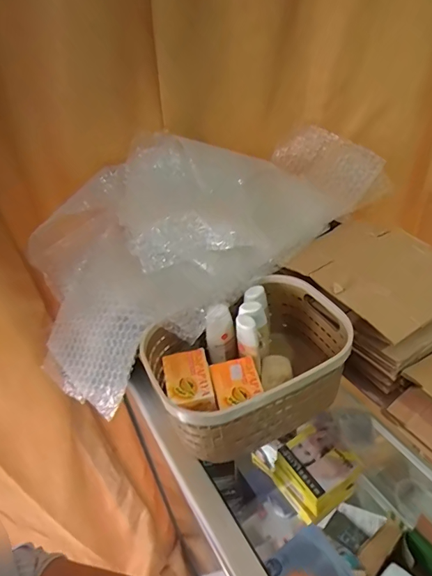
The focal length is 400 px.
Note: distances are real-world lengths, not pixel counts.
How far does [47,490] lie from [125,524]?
0.372 meters

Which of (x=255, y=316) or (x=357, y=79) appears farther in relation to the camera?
(x=357, y=79)

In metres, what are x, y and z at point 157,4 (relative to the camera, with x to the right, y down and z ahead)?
(-0.067, -0.323, 0.454)

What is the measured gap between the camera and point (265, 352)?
514mm

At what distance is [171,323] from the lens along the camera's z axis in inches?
17.89

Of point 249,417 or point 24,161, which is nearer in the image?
point 249,417

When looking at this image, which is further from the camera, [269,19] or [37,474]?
[37,474]

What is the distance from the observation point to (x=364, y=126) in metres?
0.644

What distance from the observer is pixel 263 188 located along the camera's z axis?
2.012 ft

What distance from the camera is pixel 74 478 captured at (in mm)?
734

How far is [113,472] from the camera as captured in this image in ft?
2.905

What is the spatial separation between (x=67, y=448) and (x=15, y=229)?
39.3cm

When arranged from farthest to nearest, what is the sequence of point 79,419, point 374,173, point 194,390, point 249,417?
point 79,419 → point 374,173 → point 194,390 → point 249,417

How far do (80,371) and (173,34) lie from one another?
0.439m

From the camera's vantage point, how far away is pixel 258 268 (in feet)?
1.670

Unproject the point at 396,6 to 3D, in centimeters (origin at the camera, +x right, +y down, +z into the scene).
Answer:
(24.2, -37.8, 53.6)

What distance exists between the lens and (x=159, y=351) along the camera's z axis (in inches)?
18.72

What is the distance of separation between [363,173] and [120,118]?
1.184 feet

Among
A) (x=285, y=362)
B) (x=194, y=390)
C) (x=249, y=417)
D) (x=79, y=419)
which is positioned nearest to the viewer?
(x=249, y=417)

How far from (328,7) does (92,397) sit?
59.3 cm

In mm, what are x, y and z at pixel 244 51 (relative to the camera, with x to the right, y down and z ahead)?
(40, -328, 551)

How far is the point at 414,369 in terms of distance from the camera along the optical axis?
1.363ft

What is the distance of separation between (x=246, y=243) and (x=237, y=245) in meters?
0.012
